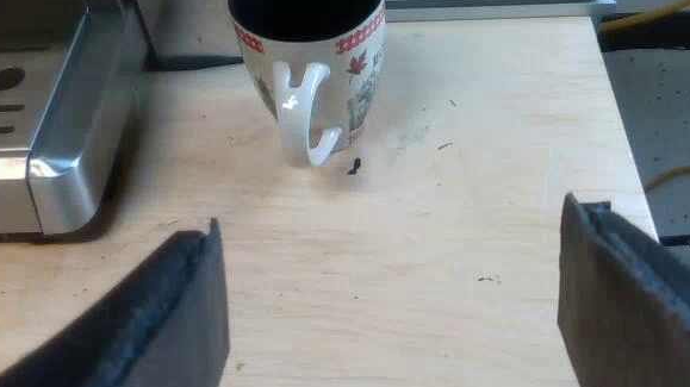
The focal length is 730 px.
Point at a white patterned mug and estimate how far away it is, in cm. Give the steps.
Pixel: (309, 51)
Opposite edges: (250, 75), (385, 30)
Size in pixels = sqrt((385 - 250)**2 + (75 - 30)**2) = 142 px
Real size ~ 7.5 cm
Distance = focal length * real size / size in pixels = 730 * 7.5 / 142 = 38.6 cm
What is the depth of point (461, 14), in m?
0.517
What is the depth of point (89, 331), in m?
0.079
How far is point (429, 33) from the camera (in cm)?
51.3
